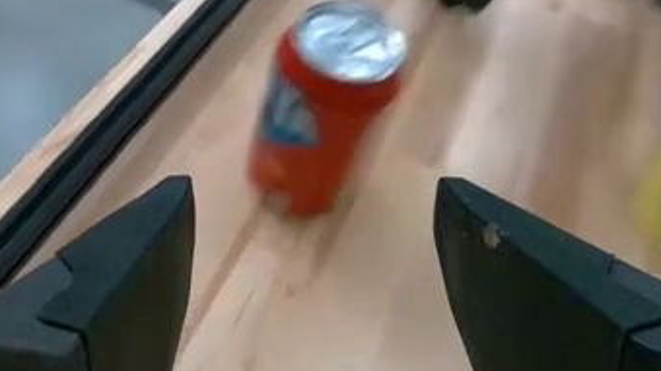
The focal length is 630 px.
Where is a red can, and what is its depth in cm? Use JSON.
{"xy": [331, 92], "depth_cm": 30.5}
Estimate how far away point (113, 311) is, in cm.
6.4
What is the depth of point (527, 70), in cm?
50.4
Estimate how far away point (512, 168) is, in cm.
43.4
